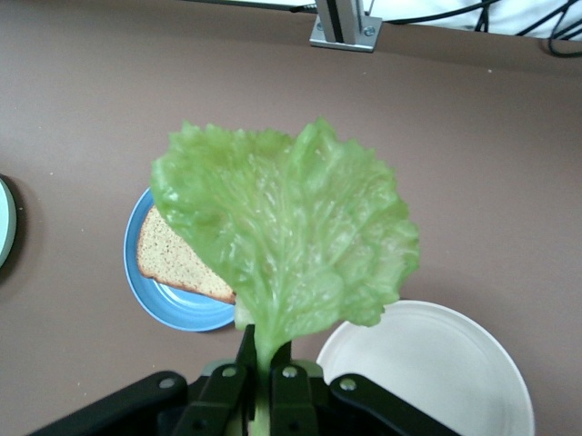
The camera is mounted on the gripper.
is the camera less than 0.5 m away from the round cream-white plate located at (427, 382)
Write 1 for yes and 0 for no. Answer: 1
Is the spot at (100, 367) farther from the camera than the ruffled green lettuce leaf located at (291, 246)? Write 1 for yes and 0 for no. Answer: 1
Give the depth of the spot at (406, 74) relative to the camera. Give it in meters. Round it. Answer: 0.40
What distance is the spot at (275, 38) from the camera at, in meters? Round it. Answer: 0.45
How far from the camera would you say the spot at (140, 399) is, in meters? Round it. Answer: 0.10
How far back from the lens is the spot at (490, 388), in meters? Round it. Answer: 0.33
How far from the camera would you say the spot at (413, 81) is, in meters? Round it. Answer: 0.39
